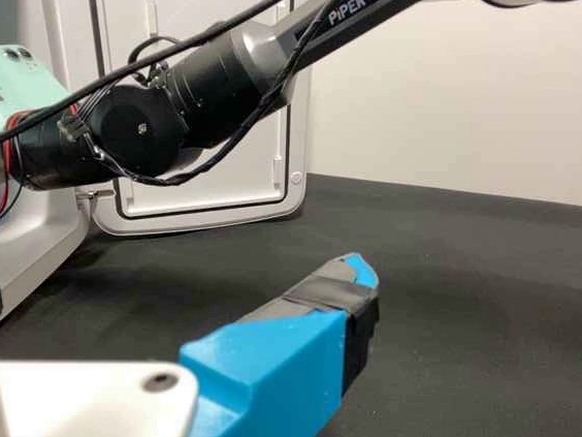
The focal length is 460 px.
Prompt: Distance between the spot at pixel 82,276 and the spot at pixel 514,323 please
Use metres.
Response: 0.424

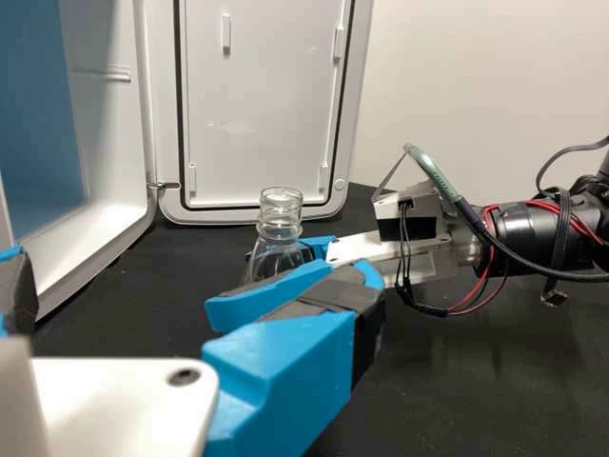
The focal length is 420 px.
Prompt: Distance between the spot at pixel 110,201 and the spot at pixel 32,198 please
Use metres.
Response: 0.088

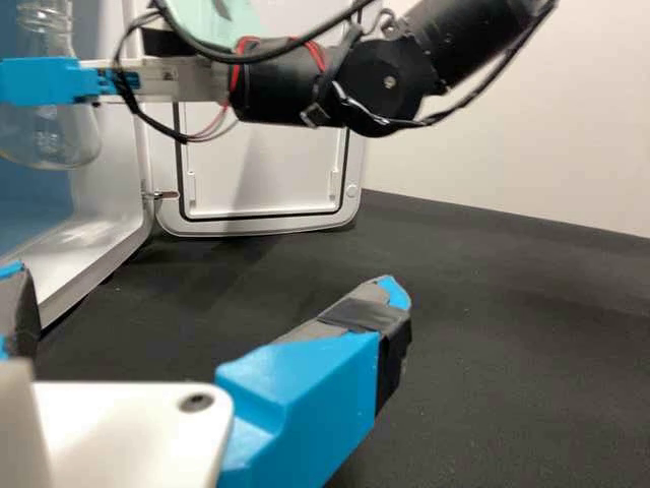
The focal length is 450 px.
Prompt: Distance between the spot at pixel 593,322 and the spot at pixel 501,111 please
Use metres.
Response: 0.378

